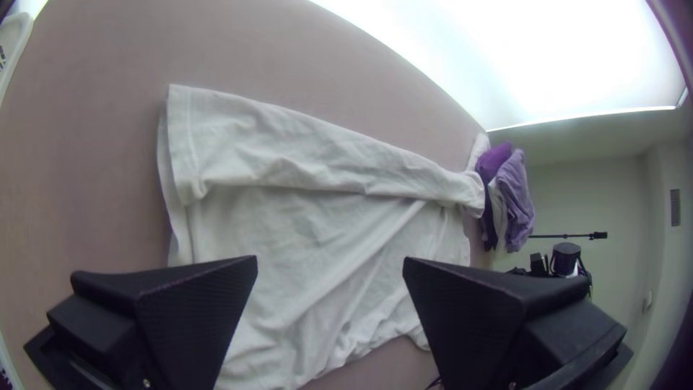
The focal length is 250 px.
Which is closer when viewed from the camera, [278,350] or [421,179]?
[278,350]

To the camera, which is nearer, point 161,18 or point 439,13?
point 161,18

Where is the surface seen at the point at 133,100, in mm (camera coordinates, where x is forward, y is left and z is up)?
(165, 182, 93)

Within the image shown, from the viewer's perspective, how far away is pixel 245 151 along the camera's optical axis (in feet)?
0.71

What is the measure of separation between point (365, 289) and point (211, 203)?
22.2 centimetres

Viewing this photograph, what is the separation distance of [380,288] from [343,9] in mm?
528

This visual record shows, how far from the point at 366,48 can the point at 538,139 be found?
53.38 inches

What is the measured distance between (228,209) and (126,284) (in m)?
0.19

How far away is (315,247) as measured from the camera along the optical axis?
0.28 m

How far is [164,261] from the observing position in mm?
182

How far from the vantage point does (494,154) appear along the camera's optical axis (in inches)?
22.28

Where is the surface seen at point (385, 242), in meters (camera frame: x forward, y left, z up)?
(0.350, -0.082, -0.061)

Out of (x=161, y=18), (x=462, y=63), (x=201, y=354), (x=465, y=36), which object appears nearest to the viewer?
(x=201, y=354)

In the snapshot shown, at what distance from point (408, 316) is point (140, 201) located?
0.42 metres

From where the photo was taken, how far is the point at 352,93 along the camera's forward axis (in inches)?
13.28

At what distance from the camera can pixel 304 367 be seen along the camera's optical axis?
0.24m

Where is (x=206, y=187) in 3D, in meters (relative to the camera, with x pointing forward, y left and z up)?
(0.182, 0.098, 0.010)

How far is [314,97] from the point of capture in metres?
0.29

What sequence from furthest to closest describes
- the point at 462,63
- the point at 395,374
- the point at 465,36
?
the point at 462,63 > the point at 465,36 > the point at 395,374

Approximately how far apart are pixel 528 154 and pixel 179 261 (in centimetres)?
191.3

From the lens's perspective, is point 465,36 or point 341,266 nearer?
point 341,266

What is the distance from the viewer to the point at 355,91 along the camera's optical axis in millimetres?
341

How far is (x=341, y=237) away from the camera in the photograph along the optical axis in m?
0.30
